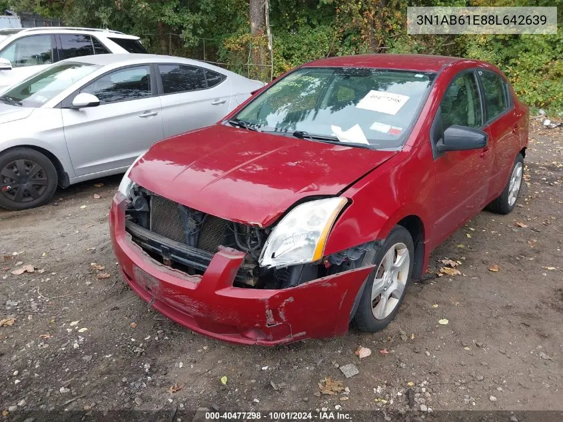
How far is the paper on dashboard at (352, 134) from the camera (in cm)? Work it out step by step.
Edges: (330, 126), (369, 144)
Actual span ≈ 30.0 cm
Span in pixels = sqrt((369 - 330)^2 + (144 - 126)^2) = 43 px
Focal length ≈ 470 px
Depth = focal length * actual span / span in pixels = 470 * 30.0 / 43 = 327.9 cm
